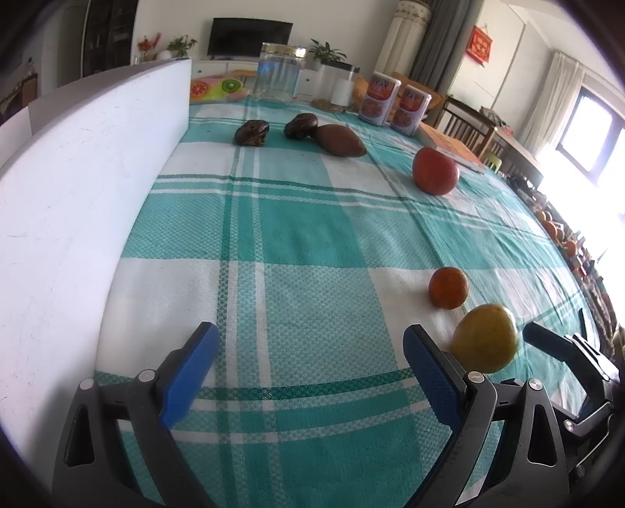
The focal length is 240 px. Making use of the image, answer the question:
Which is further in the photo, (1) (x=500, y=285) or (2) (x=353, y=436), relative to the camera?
(1) (x=500, y=285)

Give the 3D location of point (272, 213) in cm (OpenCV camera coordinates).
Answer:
(-2.9, -3.5, 18.5)

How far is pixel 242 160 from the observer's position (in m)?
0.230

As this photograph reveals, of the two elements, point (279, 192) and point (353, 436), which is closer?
point (353, 436)

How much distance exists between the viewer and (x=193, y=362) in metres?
0.083

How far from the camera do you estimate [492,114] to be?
1.551 meters

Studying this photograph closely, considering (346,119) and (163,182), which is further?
(346,119)

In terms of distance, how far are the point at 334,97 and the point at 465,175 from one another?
12.89 inches

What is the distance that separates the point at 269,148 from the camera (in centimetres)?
25.9

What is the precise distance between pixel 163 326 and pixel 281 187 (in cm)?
15.3

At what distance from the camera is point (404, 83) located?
5.899ft

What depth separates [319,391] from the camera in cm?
10.9

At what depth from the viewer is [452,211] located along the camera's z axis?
0.276 m

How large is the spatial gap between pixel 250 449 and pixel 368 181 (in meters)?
0.268

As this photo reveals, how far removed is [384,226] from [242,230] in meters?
0.124

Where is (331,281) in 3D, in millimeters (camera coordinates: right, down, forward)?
(14, 15, 156)

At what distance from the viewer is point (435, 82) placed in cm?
172.5
